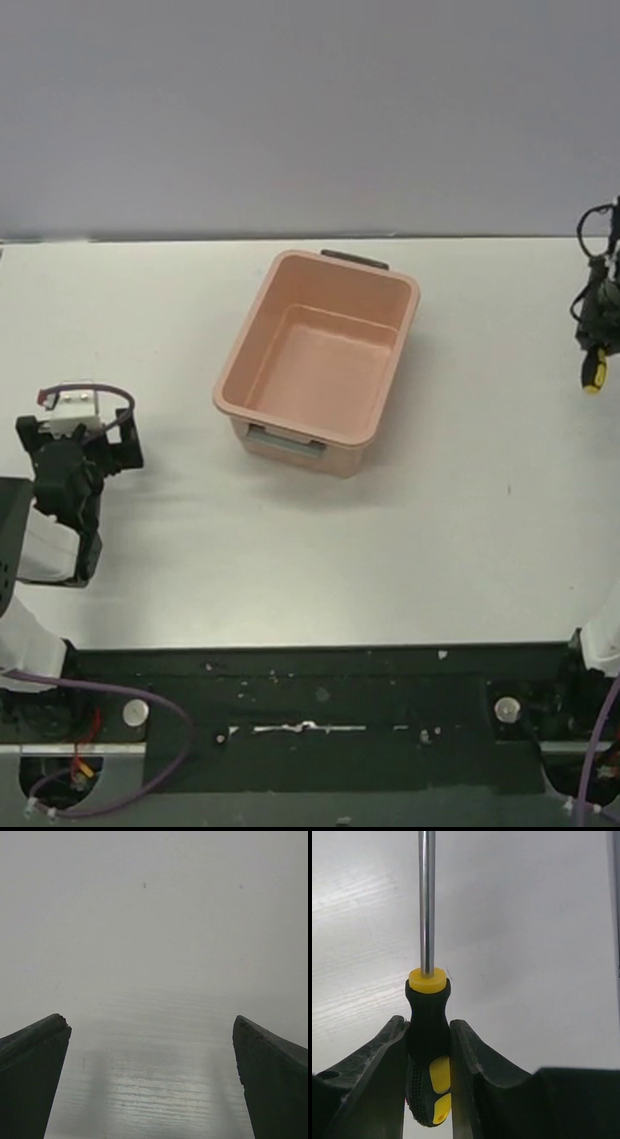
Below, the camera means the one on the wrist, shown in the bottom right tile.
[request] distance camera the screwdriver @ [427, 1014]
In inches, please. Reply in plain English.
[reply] The screwdriver @ [427, 1014] is at a depth of 4.8 in.
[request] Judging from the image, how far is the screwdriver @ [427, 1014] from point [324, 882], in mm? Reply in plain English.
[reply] Measured in 3D, the distance from the screwdriver @ [427, 1014] to point [324, 882] is 208 mm.
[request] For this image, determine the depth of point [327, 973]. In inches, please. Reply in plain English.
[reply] Point [327, 973] sits 11.1 in from the camera.
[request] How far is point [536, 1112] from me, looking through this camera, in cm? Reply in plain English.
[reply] The camera is separated from point [536, 1112] by 3.6 cm.
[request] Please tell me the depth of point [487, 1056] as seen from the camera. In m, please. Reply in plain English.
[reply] The camera is separated from point [487, 1056] by 0.086 m.
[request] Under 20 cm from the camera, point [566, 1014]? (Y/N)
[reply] N
